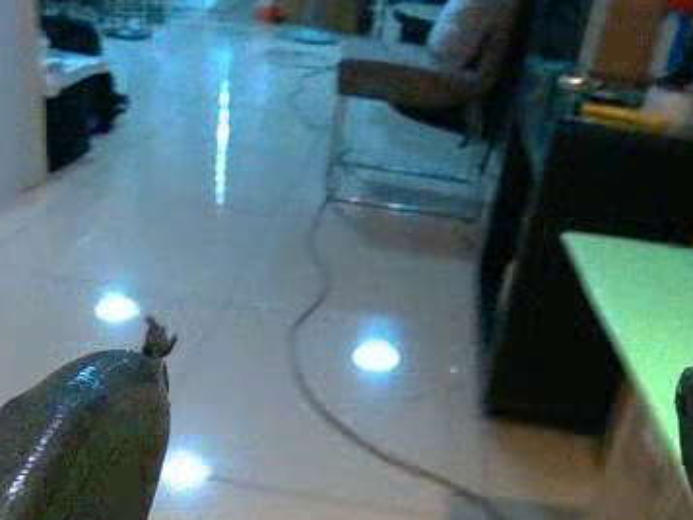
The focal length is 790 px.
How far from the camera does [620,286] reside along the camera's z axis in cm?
62.3

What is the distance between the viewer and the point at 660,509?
0.618 m

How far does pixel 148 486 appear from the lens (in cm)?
9.3

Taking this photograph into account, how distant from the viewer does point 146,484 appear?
91mm

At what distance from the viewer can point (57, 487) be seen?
6.9cm
